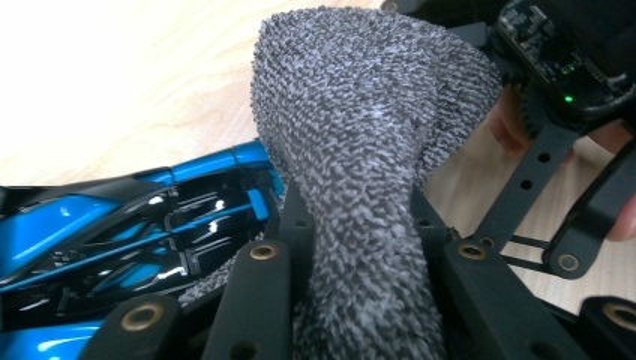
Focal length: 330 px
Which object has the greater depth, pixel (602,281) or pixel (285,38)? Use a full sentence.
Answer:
Measured from the camera, the farther of pixel (602,281) and pixel (285,38) is pixel (602,281).
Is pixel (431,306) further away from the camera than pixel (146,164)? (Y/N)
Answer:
N
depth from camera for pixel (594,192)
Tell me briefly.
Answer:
In camera coordinates, pixel (594,192) has a depth of 101 millimeters.
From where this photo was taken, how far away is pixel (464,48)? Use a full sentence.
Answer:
Seen from the camera, pixel (464,48) lies at a depth of 102 millimeters.
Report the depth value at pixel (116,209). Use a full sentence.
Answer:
The distance from the camera to pixel (116,209) comes out to 111 millimeters.
